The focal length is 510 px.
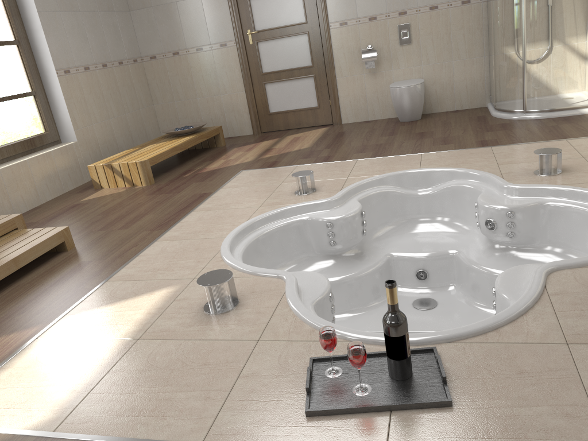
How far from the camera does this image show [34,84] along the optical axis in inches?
183

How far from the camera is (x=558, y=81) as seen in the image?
167 inches

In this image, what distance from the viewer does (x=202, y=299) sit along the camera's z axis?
221 centimetres

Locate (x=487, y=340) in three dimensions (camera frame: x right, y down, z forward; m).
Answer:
(0.61, 0.38, 1.61)

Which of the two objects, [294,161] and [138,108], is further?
[138,108]

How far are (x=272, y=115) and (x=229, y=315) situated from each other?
4.18 metres

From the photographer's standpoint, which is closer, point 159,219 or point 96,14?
point 159,219

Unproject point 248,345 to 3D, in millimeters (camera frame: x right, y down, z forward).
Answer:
(-160, 445, 1807)

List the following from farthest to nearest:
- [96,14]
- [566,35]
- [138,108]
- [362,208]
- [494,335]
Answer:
[138,108] → [96,14] → [566,35] → [362,208] → [494,335]

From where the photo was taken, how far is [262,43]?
18.5ft

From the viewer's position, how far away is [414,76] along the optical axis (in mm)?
5333

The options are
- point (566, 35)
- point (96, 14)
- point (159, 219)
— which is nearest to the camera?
point (159, 219)

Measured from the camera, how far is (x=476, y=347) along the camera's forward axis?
1.59m

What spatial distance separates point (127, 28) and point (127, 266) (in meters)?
4.04

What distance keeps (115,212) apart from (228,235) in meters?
1.35

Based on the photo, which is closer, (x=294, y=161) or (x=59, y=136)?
(x=294, y=161)

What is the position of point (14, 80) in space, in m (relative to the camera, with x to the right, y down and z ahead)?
(-2.45, -1.23, 4.46)

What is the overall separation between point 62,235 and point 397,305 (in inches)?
92.9

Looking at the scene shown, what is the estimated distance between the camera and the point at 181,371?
1.73 metres

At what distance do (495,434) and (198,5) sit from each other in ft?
18.0

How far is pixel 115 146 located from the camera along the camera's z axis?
17.9ft

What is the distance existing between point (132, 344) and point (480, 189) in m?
2.21

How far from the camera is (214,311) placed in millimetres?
2058
